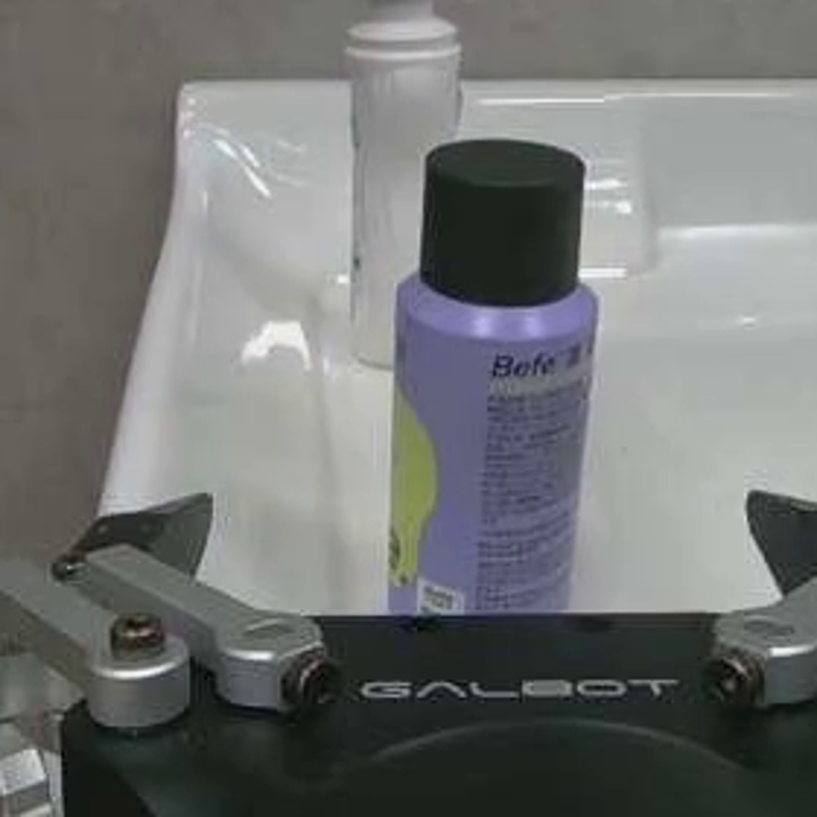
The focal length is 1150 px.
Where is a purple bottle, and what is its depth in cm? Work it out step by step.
Location: (491, 383)
Edge pixels: (396, 375), (591, 381)
Size in pixels = sqrt((591 - 396)^2 + (381 - 375)^2) = 195 px
True size: about 4.2 cm
Depth = focal length * true size / size in pixels = 1150 * 4.2 / 195 = 24.8 cm
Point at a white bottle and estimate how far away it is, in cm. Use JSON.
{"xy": [404, 156], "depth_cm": 39.0}
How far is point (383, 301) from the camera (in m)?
0.411
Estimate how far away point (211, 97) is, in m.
0.522
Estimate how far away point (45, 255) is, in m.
0.559
